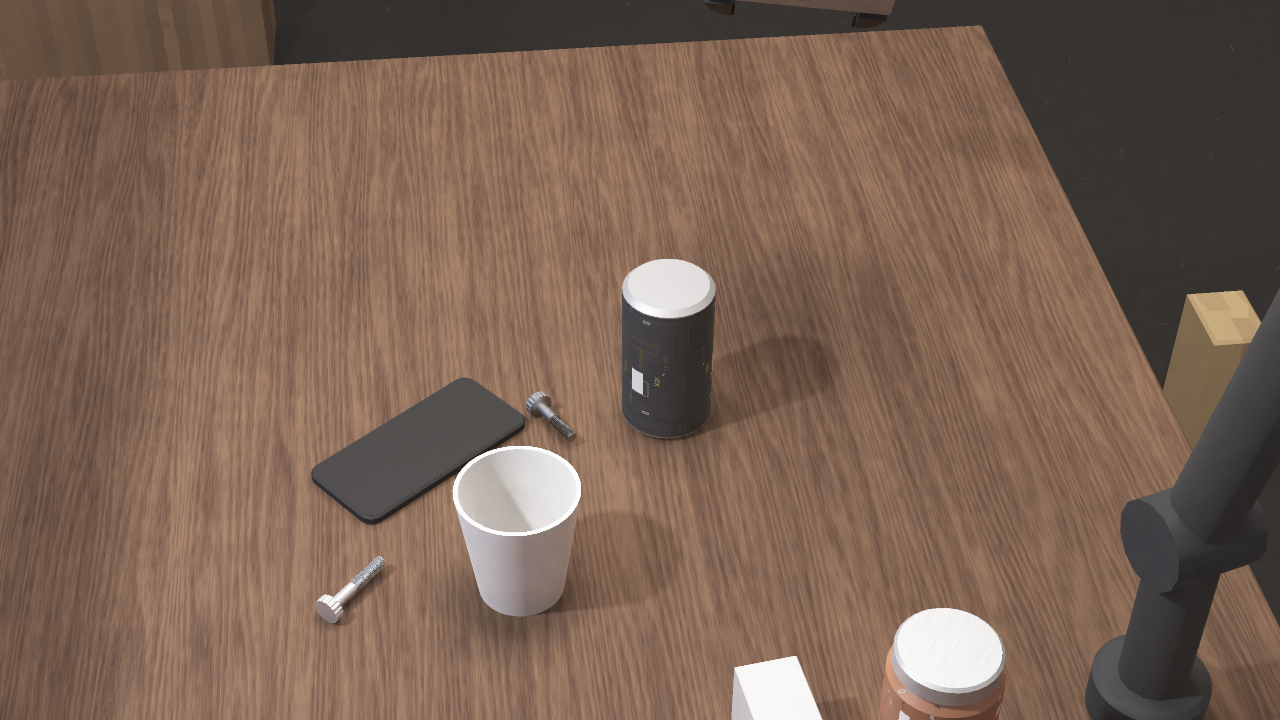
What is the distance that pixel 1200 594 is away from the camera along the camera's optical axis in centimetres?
109.9

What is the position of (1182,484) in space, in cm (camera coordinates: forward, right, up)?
(105.5, 30.3, -7.0)

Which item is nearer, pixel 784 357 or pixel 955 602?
pixel 955 602

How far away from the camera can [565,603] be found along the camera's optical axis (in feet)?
4.149

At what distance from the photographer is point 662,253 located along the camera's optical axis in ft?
5.112

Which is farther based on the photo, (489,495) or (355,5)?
(355,5)

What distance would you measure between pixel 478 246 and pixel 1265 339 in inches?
30.08

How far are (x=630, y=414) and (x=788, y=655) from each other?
0.789 feet

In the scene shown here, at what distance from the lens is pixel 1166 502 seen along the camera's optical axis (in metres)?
1.073

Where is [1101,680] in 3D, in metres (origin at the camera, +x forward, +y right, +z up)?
(1.173, 0.287, -0.199)

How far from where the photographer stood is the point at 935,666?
104.5cm

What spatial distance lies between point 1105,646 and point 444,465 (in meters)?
0.475

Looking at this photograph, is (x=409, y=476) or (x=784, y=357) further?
(x=784, y=357)

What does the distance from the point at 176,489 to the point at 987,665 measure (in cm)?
60.7

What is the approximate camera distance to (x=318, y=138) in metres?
1.683

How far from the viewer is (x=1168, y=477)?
4.464 ft

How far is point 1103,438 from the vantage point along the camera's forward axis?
4.565 feet
